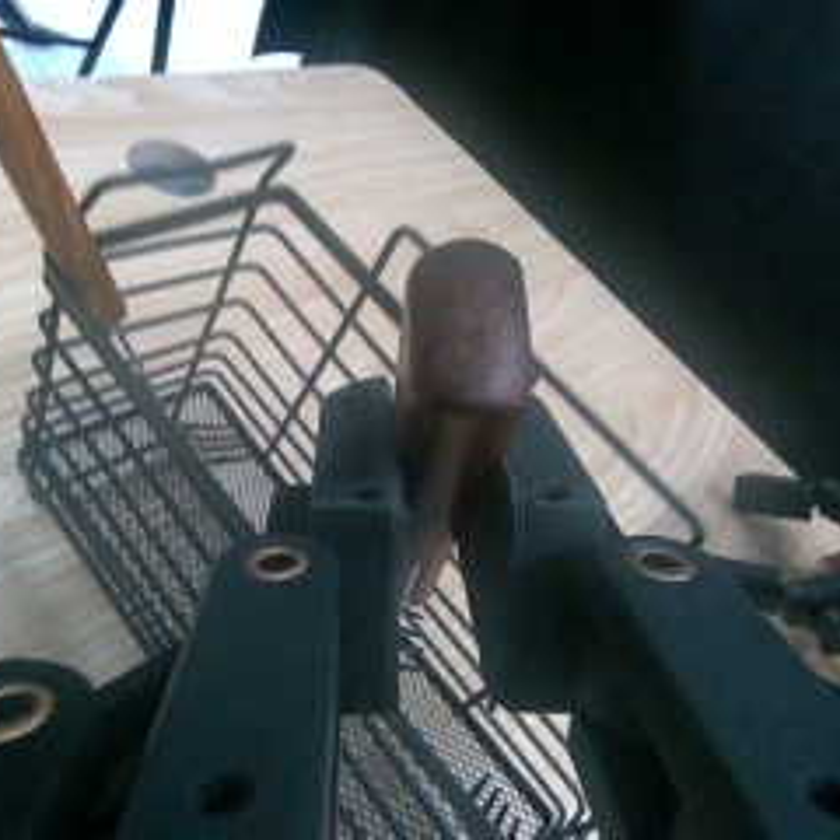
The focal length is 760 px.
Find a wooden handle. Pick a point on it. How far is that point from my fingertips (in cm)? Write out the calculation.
Where the fingertips would meet: pixel (418, 471), depth ≈ 11.4 cm
Wooden handle: pixel (463, 376), depth ≈ 7.7 cm
Forward = object depth - fingertip depth = 7.7 - 11.4 = -3.7 cm
Right of the fingertips ≈ 0.2 cm
Down from the fingertips ≈ -1.2 cm
Total distance = √(forward² + right² + down²) = √((-3.7)² + 0.2² + (-1.2)²) = 3.9 cm
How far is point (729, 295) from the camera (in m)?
1.25
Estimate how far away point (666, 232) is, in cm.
130.3
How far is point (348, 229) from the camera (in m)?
0.46
